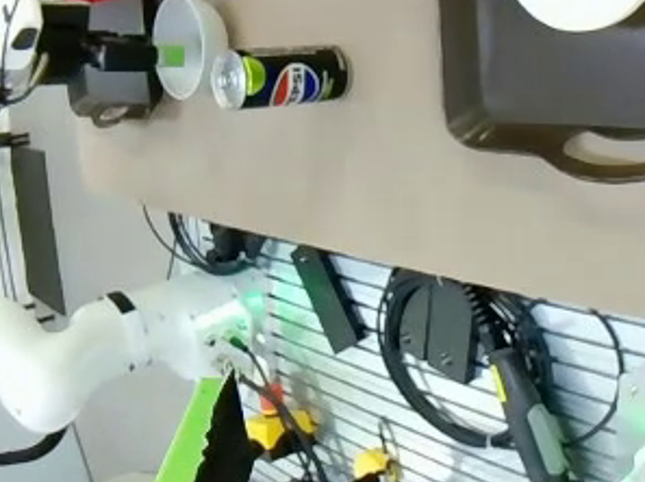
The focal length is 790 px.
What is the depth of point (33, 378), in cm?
89.1
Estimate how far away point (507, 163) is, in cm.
59.4
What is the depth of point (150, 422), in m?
3.559
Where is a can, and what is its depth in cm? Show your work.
Location: (313, 72)
Edges: (280, 51), (282, 105)
Apparent span = sqrt((282 - 280)^2 + (105 - 51)^2) = 54 px
True span ≈ 4.5 cm
Distance from the camera = focal length * true span / apparent span = 790 * 4.5 / 54 = 65.8 cm
